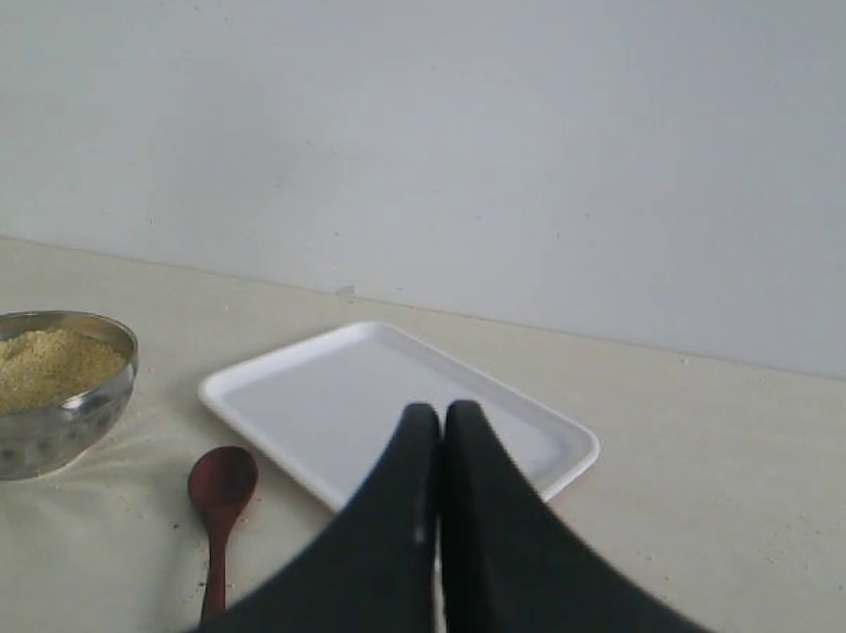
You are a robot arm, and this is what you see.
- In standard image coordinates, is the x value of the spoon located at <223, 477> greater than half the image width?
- no
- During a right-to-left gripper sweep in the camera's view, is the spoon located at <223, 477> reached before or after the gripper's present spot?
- after
